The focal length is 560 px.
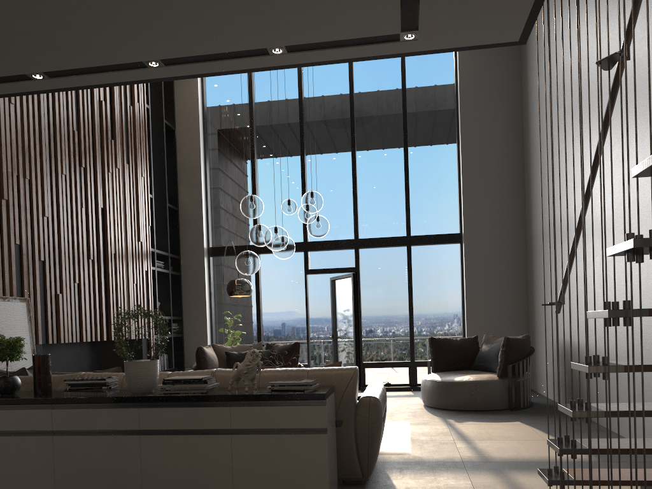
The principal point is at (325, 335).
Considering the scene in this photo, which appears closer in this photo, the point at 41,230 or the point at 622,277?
the point at 622,277

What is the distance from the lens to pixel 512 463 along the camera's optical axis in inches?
166

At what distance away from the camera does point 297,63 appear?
3300 millimetres

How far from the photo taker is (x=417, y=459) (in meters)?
4.44

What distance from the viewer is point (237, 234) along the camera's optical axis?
962 centimetres

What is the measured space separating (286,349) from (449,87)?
5147 millimetres

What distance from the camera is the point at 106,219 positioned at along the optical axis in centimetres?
681

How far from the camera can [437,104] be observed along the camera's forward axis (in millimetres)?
9097

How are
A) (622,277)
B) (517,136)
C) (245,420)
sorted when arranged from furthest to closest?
1. (517,136)
2. (622,277)
3. (245,420)

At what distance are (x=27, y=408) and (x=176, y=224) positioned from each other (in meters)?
6.42

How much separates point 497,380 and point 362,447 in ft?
11.6

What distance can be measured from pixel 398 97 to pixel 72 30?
719cm

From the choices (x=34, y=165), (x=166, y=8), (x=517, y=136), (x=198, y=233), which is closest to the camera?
(x=166, y=8)

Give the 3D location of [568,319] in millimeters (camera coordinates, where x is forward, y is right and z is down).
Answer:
(6604, 2871, -189)

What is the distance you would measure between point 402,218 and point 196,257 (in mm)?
3526

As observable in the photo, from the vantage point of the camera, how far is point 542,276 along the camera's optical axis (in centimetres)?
779

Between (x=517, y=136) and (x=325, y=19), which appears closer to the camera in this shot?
(x=325, y=19)

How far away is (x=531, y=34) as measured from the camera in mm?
7957

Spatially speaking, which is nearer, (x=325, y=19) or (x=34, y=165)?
(x=325, y=19)

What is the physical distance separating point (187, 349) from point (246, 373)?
636 cm

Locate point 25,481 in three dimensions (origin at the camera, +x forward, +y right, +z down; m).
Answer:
(3.50, -1.88, 0.92)

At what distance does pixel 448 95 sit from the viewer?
29.8 feet

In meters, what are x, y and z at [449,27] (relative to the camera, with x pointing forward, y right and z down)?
(2.95, 0.66, -1.63)
